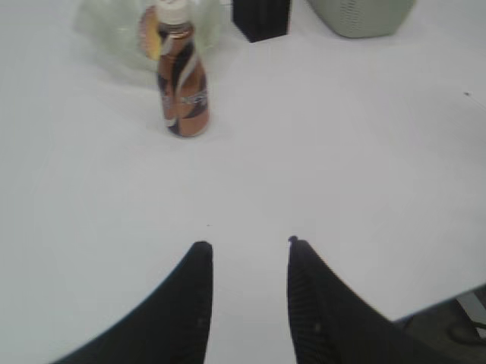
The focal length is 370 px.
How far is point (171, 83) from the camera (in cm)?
41.0
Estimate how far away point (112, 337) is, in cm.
6.9
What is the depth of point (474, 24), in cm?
68.1
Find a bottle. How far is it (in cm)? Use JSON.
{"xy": [181, 75], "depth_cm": 40.3}
